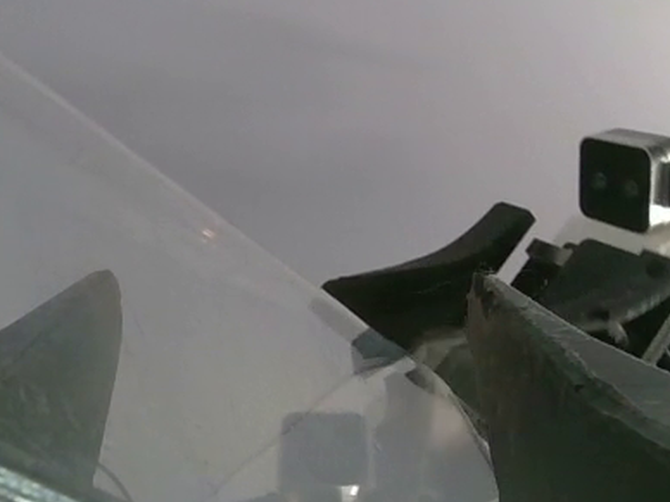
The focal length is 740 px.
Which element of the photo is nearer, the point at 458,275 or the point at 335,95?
the point at 458,275

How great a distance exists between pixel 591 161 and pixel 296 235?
262 mm

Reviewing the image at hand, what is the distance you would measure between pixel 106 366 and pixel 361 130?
0.415m

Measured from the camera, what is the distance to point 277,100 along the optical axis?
1.706ft

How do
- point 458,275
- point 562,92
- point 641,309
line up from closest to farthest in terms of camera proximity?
1. point 641,309
2. point 458,275
3. point 562,92

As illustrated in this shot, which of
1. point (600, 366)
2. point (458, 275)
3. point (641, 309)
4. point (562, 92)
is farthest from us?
point (562, 92)

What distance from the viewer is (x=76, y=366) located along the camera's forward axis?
121 mm

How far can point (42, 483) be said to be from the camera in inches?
4.19

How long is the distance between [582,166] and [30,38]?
36.0 centimetres

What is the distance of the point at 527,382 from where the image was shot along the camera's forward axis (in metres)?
0.111

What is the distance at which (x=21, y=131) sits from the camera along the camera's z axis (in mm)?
492

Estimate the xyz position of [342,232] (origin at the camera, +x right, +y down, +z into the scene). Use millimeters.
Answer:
(5, -15, 569)

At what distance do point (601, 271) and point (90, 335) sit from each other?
253 millimetres

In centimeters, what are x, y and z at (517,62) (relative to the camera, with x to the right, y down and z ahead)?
(12.9, -13.4, 52.7)

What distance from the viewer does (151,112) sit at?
51.2 cm

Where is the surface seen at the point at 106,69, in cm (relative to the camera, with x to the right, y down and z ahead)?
(-15.8, -12.5, 49.5)

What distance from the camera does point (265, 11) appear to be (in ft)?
1.615

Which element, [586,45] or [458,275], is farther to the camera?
[586,45]

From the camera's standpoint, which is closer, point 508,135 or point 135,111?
point 135,111

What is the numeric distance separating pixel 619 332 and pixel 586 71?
30.4 centimetres

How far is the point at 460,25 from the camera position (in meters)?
0.511

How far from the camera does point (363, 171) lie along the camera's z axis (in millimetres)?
549

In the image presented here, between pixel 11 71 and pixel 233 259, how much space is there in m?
0.208
